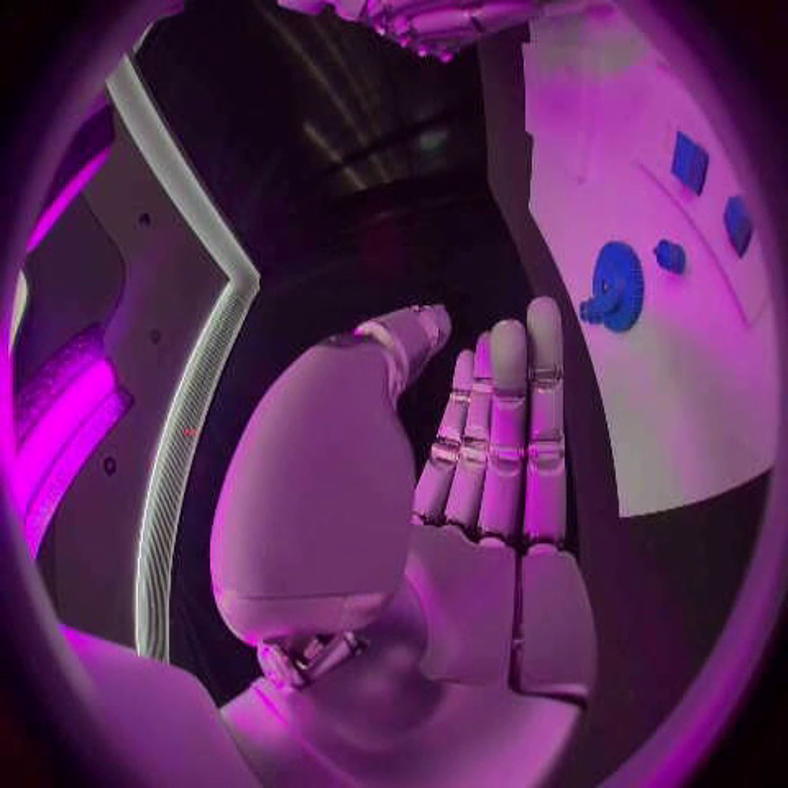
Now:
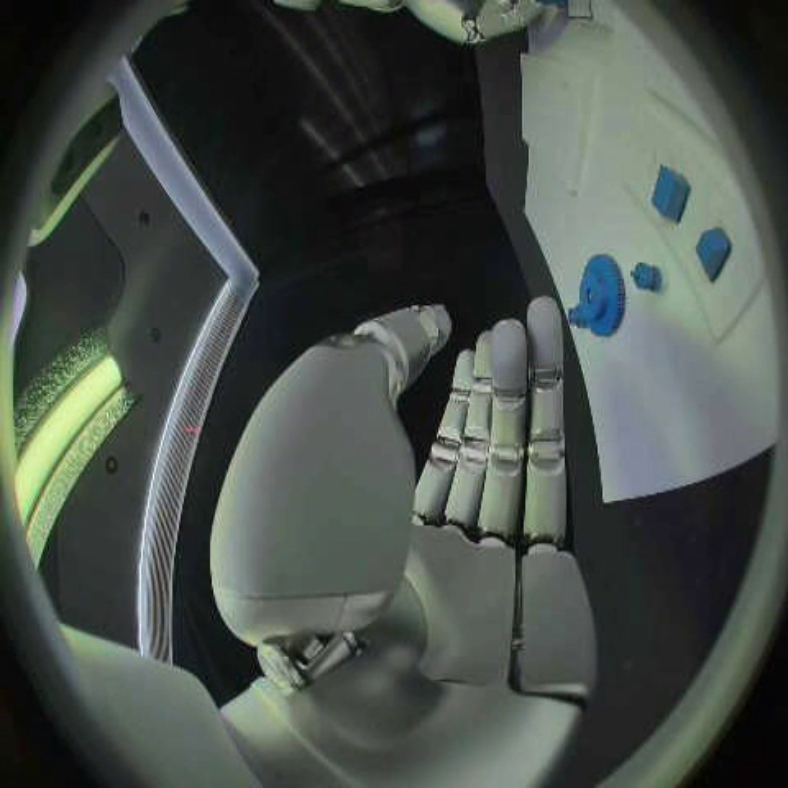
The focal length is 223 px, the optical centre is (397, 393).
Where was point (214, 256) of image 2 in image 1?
[214, 258]
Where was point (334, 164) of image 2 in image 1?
[335, 167]
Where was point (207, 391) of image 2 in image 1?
[207, 393]
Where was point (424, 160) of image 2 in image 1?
[426, 161]
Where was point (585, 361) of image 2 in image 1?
[597, 359]
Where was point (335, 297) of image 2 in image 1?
[336, 300]
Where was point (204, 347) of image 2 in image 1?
[204, 348]
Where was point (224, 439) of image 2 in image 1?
[223, 441]
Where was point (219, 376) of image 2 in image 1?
[219, 378]
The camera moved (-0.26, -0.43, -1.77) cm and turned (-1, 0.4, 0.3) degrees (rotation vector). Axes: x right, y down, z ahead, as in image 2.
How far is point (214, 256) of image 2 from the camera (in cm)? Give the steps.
In image 1: (214, 258)
Lens distortion: too large to triangulate
Depth by eye ≈ 128.2 cm
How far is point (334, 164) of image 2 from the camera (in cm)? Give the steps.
In image 1: (335, 167)
Lens distortion: too large to triangulate
Depth by eye ≈ 99.1 cm
